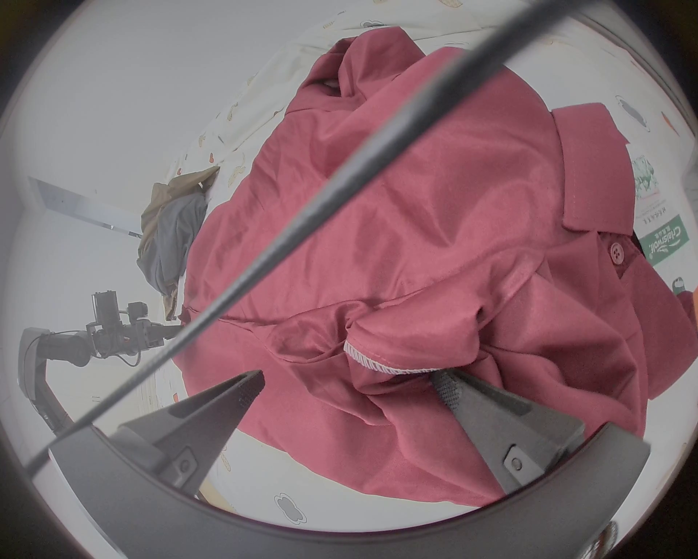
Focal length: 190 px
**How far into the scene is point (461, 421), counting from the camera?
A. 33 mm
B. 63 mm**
B

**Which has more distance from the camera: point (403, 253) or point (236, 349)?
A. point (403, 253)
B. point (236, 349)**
B

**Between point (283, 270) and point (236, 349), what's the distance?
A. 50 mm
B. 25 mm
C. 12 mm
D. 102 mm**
D

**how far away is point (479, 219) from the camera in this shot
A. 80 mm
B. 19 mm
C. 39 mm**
A

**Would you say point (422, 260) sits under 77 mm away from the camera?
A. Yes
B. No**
B

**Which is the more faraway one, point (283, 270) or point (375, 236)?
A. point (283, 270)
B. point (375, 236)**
A

